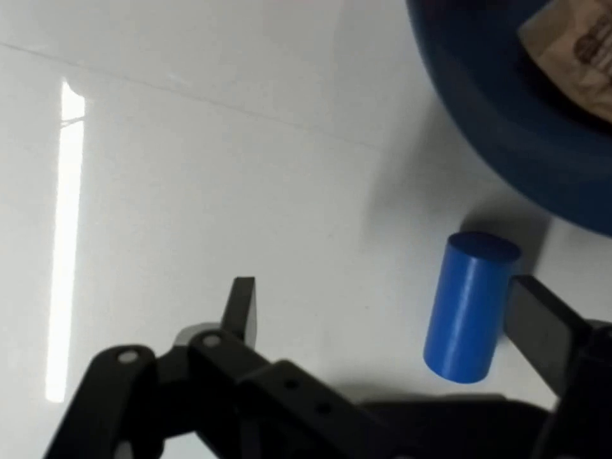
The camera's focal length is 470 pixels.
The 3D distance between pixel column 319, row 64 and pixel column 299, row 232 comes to 7.4 centimeters.
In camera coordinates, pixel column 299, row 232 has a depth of 21.7 centimeters.
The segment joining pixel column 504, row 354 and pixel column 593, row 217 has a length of 11.8 centimeters.
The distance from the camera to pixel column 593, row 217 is 13.8 centimeters.
